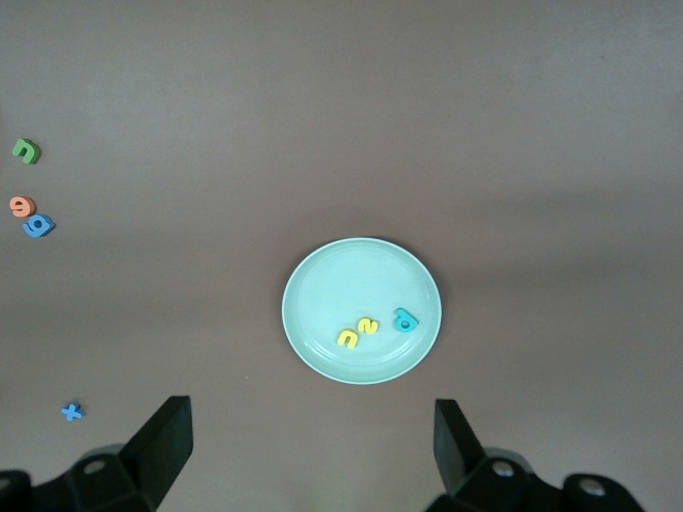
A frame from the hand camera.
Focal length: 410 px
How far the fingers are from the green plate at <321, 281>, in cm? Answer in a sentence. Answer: It measures 36.3 cm.
